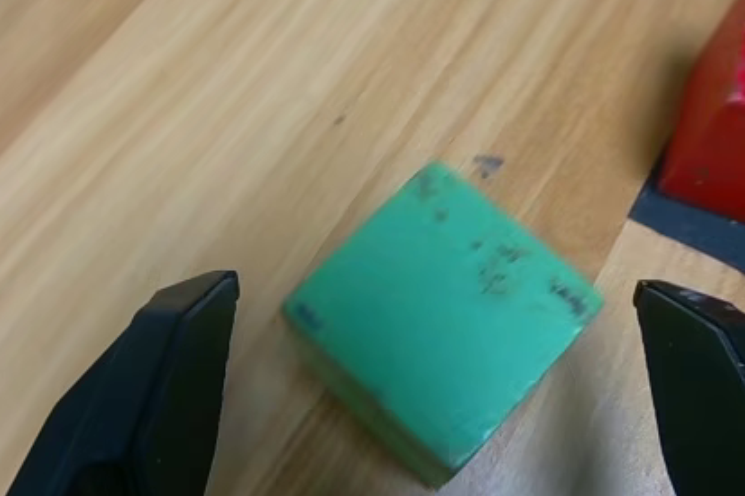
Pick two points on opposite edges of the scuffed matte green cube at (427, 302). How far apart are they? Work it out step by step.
True size ≈ 4.0 cm
Endpoints: (355, 231), (524, 399)
Size in pixels = √((524 - 355)² + (399 - 231)²) = 238 px
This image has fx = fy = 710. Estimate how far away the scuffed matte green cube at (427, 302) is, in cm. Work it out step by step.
Depth = focal length × true size / size in pixels = 710 × 4.0 / 238 = 11.9 cm
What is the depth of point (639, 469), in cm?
15.0
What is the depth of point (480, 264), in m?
0.121
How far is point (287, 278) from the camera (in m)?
0.164
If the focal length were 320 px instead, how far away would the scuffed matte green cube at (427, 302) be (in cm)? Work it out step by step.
Depth = focal length × true size / size in pixels = 320 × 4.0 / 238 = 5.4 cm
